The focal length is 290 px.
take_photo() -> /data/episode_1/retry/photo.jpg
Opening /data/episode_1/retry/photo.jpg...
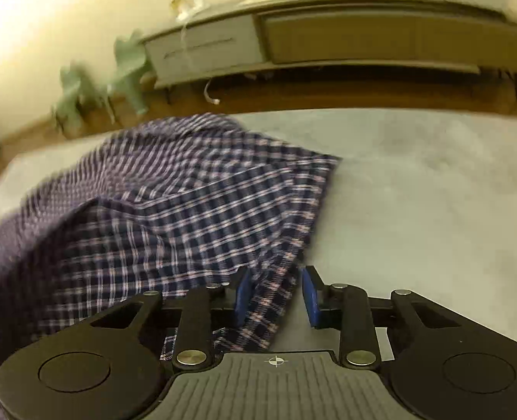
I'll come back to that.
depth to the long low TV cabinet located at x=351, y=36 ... 914 mm
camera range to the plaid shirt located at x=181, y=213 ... 197 mm
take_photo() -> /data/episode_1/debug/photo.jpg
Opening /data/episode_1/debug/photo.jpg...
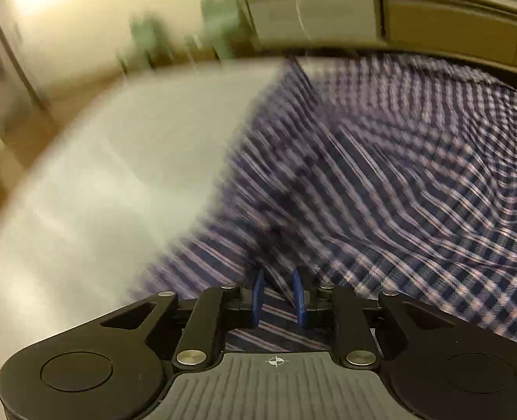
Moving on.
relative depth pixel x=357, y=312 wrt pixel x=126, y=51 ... -2013 mm
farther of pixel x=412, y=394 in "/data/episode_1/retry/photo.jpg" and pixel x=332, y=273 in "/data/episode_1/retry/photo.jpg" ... Pixel x=332, y=273 in "/data/episode_1/retry/photo.jpg"
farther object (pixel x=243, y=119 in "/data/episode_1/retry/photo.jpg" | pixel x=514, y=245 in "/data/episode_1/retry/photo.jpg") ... Pixel x=243, y=119 in "/data/episode_1/retry/photo.jpg"
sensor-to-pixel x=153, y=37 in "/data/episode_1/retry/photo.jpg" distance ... 1143 mm
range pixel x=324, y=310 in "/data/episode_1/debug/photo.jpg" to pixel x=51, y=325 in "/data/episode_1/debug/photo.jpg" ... 216 mm
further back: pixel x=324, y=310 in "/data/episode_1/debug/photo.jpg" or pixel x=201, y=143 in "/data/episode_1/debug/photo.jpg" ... Pixel x=201, y=143 in "/data/episode_1/debug/photo.jpg"
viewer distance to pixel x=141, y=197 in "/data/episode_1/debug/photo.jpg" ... 236 mm
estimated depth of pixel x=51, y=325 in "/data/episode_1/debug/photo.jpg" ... 173 mm
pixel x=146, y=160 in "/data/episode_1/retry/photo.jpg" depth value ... 270 mm
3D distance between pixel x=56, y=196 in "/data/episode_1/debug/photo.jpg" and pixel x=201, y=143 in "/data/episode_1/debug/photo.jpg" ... 206 mm
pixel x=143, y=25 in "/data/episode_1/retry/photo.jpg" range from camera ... 1394 mm
